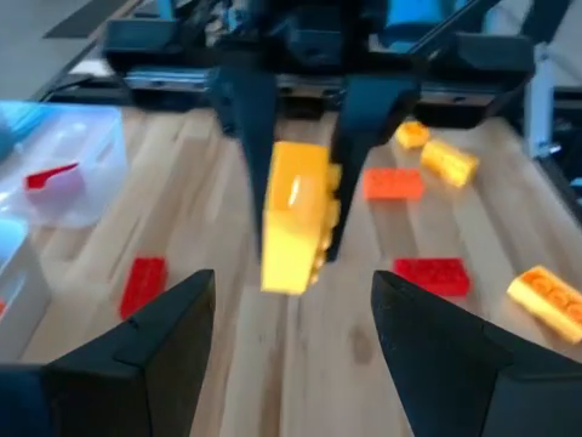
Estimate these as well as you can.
- Estimate how far from the lens the spot at (62, 324) is.
1) 33.8 cm
2) 16.1 cm
- 1) 33.8 cm
- Can you tell how far the spot at (364, 358) is from the camera?
1) 32.8 cm
2) 70.1 cm
- 1) 32.8 cm
- Taking 63 cm as the threshold, is the spot at (503, 287) beyond it from the camera?
1) Yes
2) No
- 2) No
- What is the depth value of the spot at (152, 198)?
1) 46.7 cm
2) 100.4 cm
3) 216.0 cm
- 1) 46.7 cm
